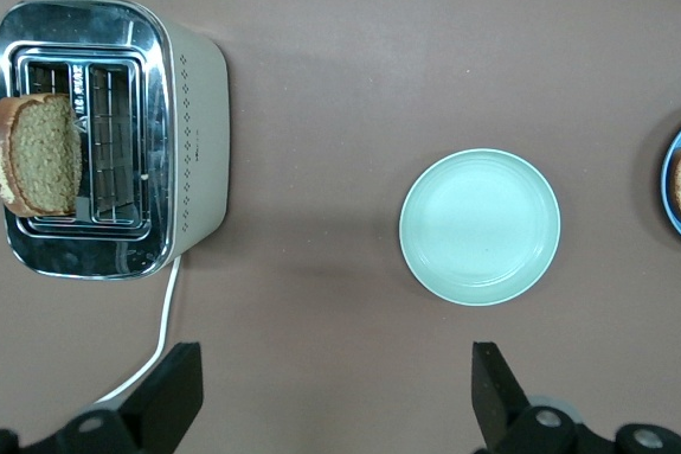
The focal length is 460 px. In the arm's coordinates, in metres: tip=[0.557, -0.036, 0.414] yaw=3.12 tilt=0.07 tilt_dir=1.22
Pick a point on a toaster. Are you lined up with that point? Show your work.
Toaster: at (187, 151)
Where the gripper would land: (366, 177)
Offset right in the picture ≈ -0.165 m
Offset up in the picture ≈ 0.049 m
Picture right, in the arm's axes = (cos(yaw), sin(yaw)) = (cos(3.12), sin(3.12)) = (-1.000, 0.022)
Picture up, in the arm's axes = (-sin(yaw), cos(yaw)) = (-0.022, -1.000)
Move = offset right · picture right + offset up · picture up = -0.165 · (-1.000, 0.022) + 0.049 · (-0.022, -1.000) = (0.164, -0.053) m
New position = tip + move = (0.557, -0.036) + (0.164, -0.053) = (0.721, -0.089) m
Distance to move = √(0.164² + (-0.053)²) = 0.172 m
Lined up (within 0.02 m)? 0.172 ≥ 0.02, so no
